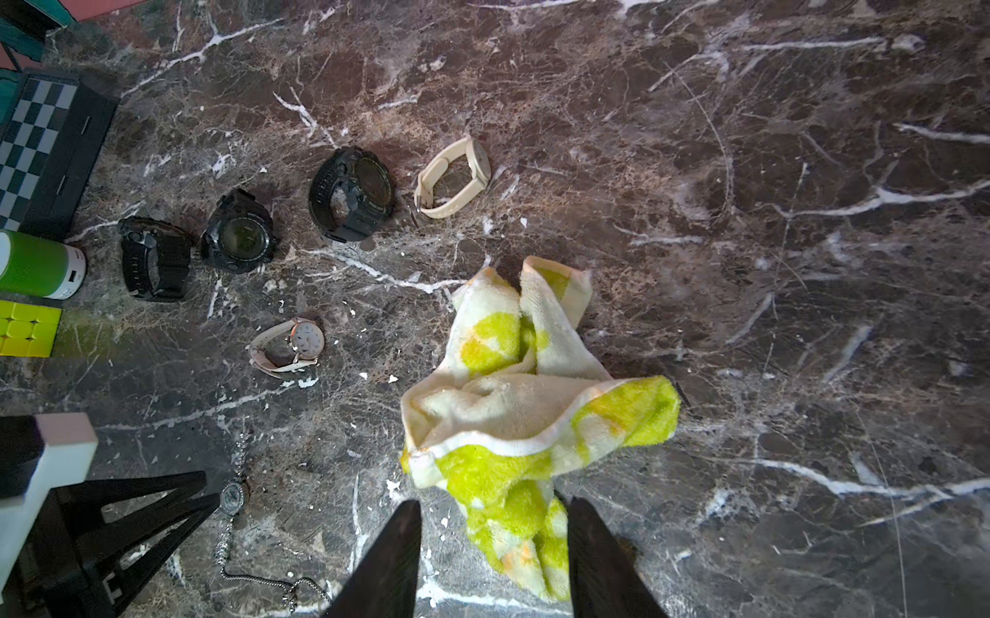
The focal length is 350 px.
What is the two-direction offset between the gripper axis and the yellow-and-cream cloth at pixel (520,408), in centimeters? right 1.6 cm, down 4.2 cm
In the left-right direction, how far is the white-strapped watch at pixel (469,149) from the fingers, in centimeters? left 1.8 cm
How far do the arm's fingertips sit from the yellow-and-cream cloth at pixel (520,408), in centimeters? 10.1 cm
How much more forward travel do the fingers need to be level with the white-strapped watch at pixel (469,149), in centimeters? 22.9 cm
